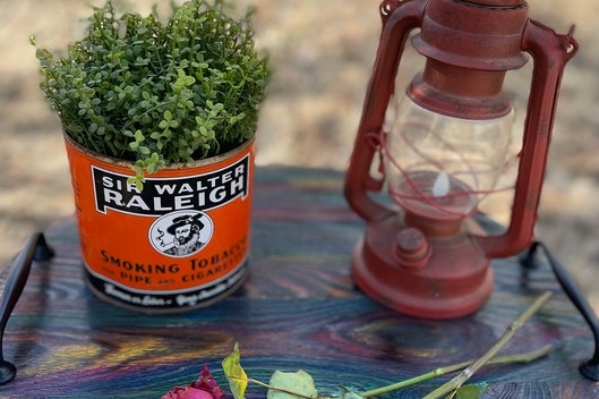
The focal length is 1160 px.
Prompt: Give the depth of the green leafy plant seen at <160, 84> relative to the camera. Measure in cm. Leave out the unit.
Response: 72.4

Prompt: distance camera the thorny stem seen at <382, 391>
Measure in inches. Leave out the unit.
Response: 29.0

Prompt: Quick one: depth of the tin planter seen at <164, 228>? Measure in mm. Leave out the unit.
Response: 759

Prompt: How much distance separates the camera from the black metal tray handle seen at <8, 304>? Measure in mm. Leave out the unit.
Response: 764

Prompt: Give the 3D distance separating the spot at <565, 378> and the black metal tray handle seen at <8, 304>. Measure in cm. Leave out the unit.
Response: 37.9

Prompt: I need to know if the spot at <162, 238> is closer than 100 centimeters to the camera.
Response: Yes.

